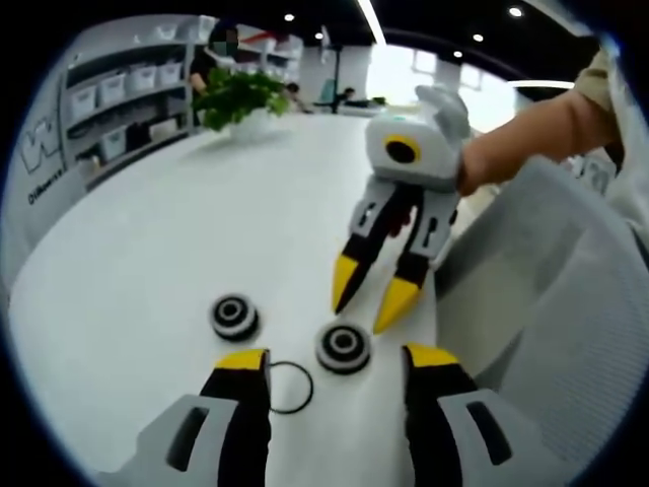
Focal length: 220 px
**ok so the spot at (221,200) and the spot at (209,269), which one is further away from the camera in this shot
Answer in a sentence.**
Of the two, the spot at (221,200) and the spot at (209,269), the farther is the spot at (221,200).

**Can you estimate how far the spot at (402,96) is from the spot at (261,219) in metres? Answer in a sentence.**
The segment joining the spot at (261,219) and the spot at (402,96) has a length of 5.065 m.

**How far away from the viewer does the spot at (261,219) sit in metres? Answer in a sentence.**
The distance from the camera to the spot at (261,219) comes out to 0.296 m.

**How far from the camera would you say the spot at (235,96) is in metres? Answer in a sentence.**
In camera coordinates, the spot at (235,96) has a depth of 0.514 m.

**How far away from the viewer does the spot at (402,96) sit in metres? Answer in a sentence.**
The spot at (402,96) has a depth from the camera of 3.733 m.

